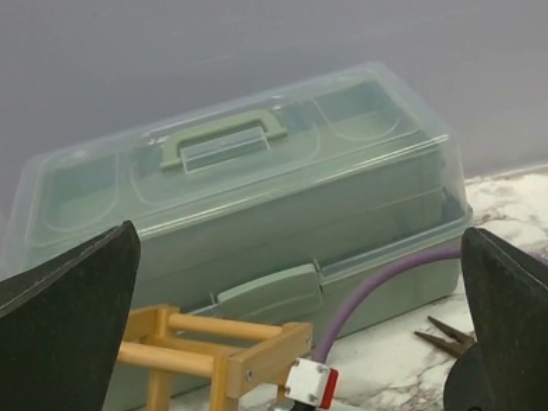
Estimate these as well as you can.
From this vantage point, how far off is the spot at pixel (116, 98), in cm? About 65.0 cm
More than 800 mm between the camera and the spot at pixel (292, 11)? No
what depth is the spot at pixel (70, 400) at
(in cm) About 11.6 cm
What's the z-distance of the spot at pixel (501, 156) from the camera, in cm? About 73.1 cm
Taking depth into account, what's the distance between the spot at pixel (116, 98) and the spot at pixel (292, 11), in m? About 0.229 m
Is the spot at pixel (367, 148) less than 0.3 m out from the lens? No
